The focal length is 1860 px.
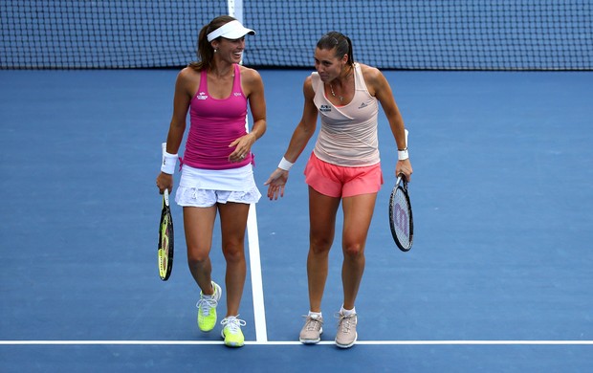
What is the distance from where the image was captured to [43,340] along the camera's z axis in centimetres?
1147

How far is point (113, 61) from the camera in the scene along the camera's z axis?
25.5 meters

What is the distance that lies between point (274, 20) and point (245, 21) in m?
0.55

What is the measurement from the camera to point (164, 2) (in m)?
29.5

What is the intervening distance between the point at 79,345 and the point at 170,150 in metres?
1.38

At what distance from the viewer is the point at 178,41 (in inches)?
1056

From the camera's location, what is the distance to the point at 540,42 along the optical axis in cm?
2652

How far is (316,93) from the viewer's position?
35.8ft

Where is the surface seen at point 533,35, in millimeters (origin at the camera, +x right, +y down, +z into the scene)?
(3437, -2187, 27000)

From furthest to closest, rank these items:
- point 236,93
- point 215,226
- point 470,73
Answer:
point 470,73
point 215,226
point 236,93

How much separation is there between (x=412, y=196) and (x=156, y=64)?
968 centimetres

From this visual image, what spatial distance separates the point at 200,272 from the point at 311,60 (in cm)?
1467

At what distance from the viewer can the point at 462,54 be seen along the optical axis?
85.0ft

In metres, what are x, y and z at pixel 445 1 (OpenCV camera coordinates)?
(2.39, -2.97, 29.86)

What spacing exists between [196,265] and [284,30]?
1645 cm

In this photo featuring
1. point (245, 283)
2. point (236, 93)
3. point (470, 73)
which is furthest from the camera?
point (470, 73)

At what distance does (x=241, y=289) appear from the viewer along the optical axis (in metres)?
11.5

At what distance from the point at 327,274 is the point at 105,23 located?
53.6 ft

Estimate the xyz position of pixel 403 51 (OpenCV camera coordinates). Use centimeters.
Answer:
(151, -192, 2637)

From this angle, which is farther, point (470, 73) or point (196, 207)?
point (470, 73)

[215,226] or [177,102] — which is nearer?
[177,102]

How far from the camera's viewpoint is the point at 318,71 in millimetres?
10523

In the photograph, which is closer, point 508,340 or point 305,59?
point 508,340
